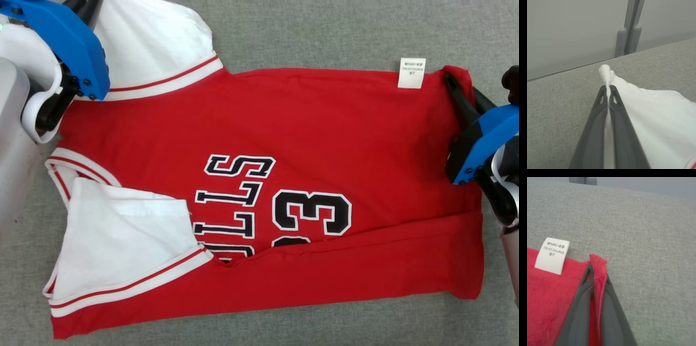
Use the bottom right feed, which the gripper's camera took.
Tell me how wide the white care label at pixel (552, 255) is. -> 24mm
